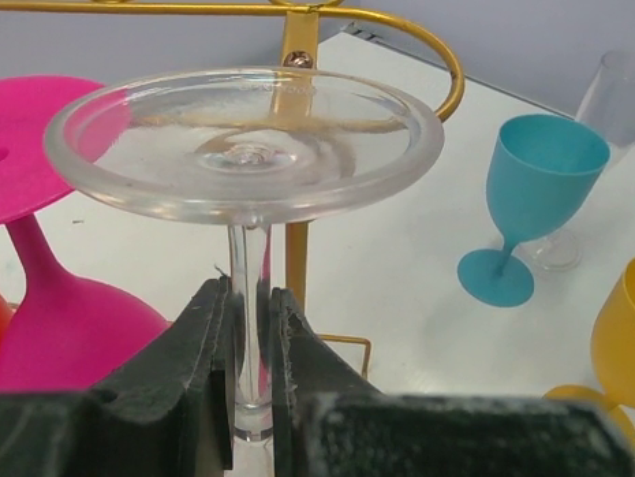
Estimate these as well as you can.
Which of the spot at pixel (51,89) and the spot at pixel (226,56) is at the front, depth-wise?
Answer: The nearer one is the spot at pixel (51,89).
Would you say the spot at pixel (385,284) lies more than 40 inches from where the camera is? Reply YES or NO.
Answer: NO
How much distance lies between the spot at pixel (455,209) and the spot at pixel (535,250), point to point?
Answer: It's about 3.8 inches.
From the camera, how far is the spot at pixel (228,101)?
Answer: Looks like 4.4 inches.
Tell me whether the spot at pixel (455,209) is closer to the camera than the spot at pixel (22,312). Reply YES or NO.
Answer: NO
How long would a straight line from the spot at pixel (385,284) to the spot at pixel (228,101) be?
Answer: I'd say 17.4 inches.
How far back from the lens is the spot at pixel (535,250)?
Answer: It's about 22.6 inches away.
